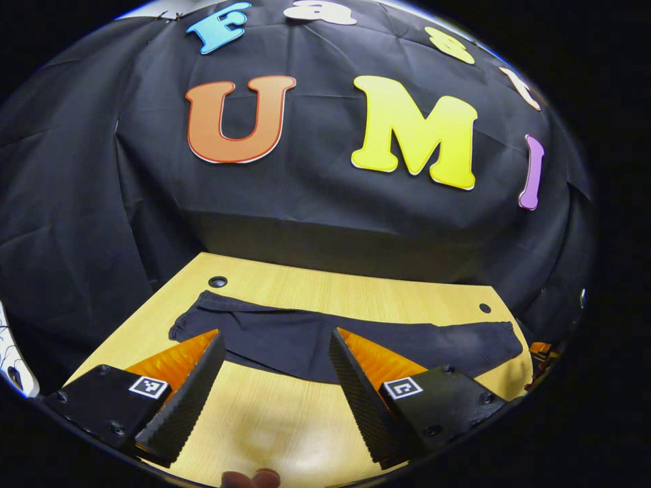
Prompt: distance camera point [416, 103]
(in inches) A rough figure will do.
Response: 16 inches.

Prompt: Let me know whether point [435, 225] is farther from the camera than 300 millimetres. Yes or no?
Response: Yes

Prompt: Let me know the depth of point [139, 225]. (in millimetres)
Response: Looks like 533 millimetres.

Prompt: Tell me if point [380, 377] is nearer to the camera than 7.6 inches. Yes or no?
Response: Yes

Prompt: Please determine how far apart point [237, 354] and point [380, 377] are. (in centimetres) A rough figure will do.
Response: Approximately 33 centimetres.

